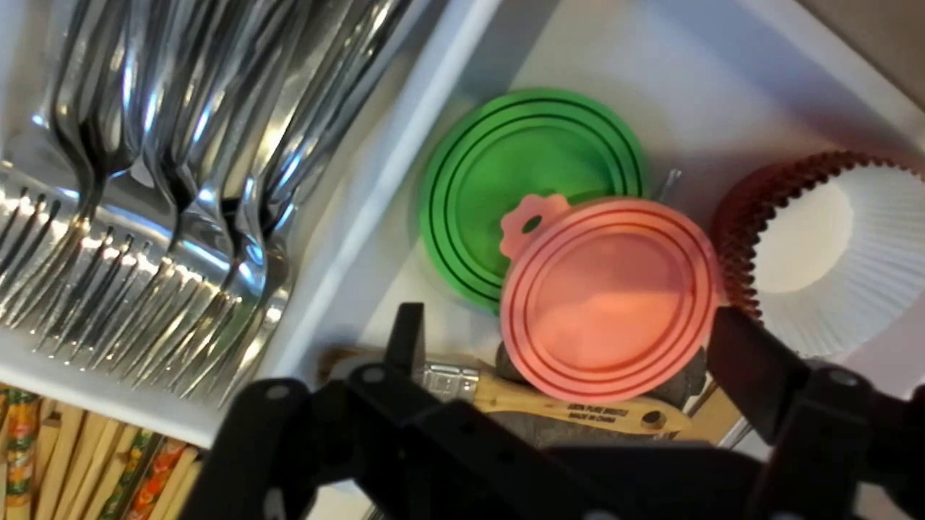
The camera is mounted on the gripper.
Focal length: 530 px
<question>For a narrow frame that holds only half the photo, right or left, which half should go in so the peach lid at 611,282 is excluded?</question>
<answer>left</answer>
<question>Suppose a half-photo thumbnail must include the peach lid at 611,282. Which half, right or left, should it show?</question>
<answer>right</answer>
